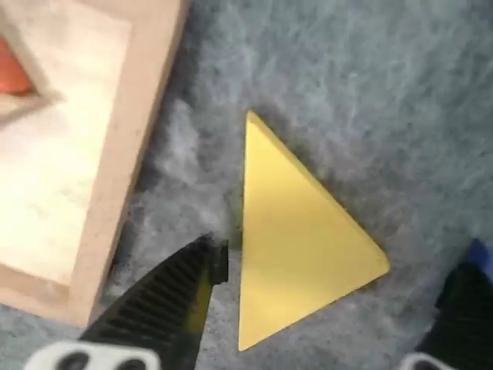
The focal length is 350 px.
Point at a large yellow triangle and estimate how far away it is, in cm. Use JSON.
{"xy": [309, 254], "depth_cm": 11.7}
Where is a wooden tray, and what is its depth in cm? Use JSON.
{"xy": [96, 57], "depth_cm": 9.3}
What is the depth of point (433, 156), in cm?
10.5
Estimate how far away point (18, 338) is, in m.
0.152
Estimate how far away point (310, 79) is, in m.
0.096
